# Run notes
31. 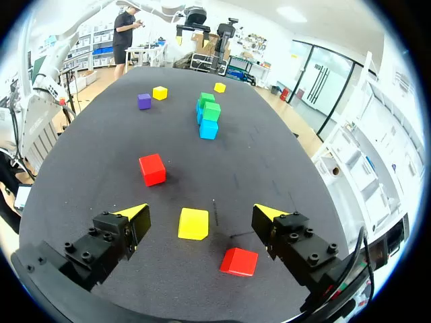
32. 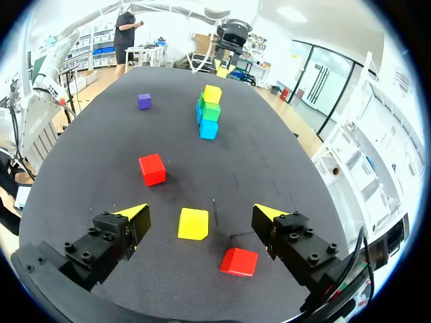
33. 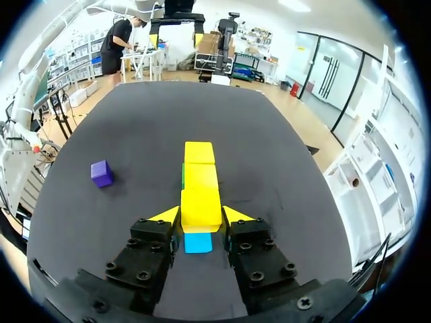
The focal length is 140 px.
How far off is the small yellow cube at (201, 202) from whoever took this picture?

roughly 109 mm

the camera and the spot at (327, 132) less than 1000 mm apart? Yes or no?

no

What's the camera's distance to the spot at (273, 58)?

roughly 2858 mm

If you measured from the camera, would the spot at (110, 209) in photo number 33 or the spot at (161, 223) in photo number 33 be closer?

the spot at (161, 223) in photo number 33

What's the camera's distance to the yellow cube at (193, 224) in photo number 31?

roughly 139 mm

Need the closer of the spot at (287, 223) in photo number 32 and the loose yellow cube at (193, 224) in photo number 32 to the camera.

the spot at (287, 223) in photo number 32

